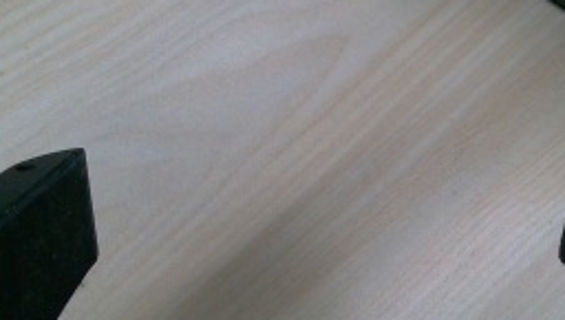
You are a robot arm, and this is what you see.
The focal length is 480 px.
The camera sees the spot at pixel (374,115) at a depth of 16.9 cm.
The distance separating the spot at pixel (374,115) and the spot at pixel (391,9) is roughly 4.3 cm.
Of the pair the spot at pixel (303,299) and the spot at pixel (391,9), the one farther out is the spot at pixel (391,9).
